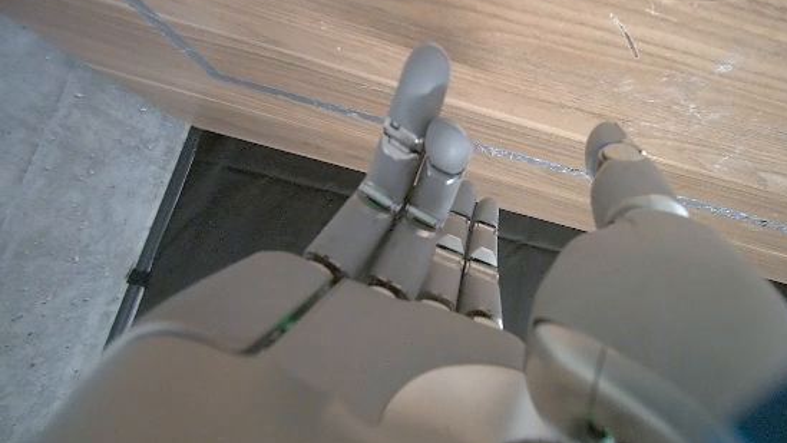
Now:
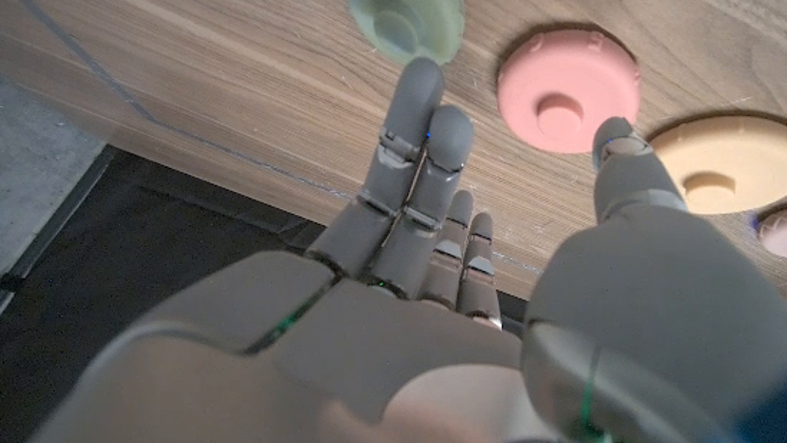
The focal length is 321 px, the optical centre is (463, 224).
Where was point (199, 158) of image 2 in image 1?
[277, 121]
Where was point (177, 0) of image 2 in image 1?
out of view
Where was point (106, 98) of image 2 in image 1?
[165, 55]
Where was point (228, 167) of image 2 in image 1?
[309, 126]
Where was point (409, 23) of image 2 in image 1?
out of view
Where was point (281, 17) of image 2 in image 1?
out of view
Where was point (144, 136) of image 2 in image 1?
[217, 105]
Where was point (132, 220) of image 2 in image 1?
[227, 203]
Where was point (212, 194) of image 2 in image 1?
[297, 166]
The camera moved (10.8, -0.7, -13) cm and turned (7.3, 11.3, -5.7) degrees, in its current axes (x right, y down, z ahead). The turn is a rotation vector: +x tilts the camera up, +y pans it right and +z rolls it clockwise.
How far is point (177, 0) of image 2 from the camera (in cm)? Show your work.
In image 1: out of view, so can't triangulate
Depth by eye ≈ 23.0 cm
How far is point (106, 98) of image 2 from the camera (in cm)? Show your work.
In image 1: (165, 55)
Lens distortion: small, but non-square pixels can throw off triangulation
Depth by eye ≈ 42.9 cm
